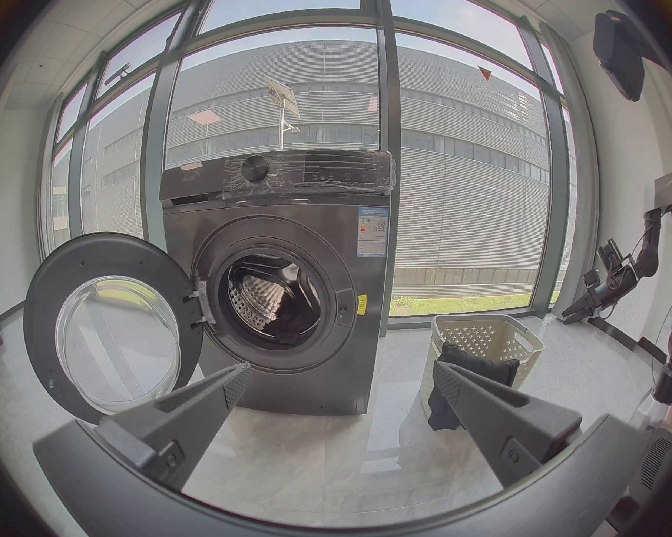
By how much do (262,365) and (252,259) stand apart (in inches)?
12.76

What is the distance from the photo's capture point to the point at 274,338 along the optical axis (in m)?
0.570

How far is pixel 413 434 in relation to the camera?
51.4cm

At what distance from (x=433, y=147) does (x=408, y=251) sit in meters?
0.611

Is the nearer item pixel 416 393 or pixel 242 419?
pixel 242 419

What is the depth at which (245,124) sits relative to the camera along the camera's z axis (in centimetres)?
88.1

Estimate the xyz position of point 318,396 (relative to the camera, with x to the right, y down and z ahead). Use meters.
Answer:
(-0.059, 0.421, 0.563)

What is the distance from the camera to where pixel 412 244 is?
105.8cm

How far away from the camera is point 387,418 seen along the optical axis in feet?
1.949

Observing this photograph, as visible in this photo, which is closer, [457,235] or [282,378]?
[282,378]

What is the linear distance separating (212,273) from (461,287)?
4.485 feet

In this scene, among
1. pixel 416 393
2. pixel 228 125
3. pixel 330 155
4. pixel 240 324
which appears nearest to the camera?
pixel 330 155

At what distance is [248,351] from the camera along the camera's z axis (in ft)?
1.705

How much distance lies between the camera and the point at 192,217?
40.6cm

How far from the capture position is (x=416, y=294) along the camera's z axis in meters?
1.159

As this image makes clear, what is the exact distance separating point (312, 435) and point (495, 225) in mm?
1494

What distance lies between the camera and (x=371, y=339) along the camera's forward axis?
1.639 feet

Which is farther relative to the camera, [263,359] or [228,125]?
[228,125]

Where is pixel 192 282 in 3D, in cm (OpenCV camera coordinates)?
(-39.3, 3.8, 45.6)

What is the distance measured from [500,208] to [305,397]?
1.495 metres

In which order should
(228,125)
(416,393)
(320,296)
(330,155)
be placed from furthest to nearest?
(228,125) → (416,393) → (320,296) → (330,155)

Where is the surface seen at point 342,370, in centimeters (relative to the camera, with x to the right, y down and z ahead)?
(2.0, 30.4, 53.1)

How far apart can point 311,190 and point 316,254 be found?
0.143m
